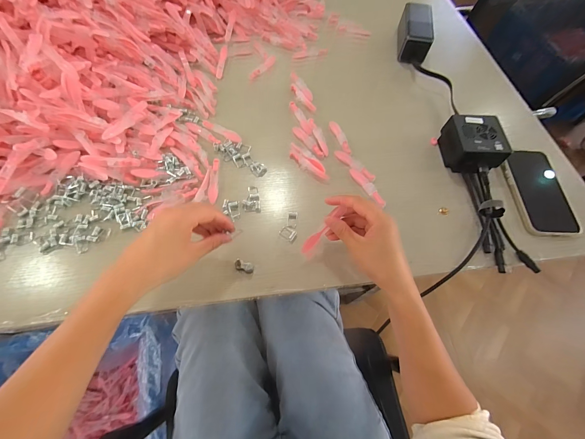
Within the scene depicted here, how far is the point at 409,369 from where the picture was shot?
0.31m

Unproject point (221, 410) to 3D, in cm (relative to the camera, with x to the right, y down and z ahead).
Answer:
(-9.9, 26.4, 36.7)

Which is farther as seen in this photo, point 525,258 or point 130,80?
point 130,80

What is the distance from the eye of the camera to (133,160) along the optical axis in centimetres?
38.9

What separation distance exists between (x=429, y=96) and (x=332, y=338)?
0.46 m

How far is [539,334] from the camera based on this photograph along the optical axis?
1060 mm

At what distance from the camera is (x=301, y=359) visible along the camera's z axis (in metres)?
0.38

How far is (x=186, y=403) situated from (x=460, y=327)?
103.1cm

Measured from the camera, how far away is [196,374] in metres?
0.37

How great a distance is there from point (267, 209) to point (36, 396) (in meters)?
0.29

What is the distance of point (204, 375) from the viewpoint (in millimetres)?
366

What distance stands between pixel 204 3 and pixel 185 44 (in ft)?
0.35

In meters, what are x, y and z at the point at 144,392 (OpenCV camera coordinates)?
(-0.320, 0.374, 0.575)

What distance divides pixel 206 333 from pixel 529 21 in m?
1.80

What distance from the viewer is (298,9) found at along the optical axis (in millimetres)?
590

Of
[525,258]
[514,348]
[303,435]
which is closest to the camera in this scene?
[525,258]

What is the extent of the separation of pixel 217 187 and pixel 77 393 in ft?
0.90

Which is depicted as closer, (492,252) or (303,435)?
(492,252)

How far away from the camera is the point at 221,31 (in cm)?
55.6

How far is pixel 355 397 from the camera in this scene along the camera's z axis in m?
0.39

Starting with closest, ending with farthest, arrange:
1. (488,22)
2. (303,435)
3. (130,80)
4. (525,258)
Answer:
(525,258) < (303,435) < (130,80) < (488,22)

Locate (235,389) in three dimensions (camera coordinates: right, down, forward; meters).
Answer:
(-0.081, 0.242, 0.378)

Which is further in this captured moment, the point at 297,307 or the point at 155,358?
the point at 155,358
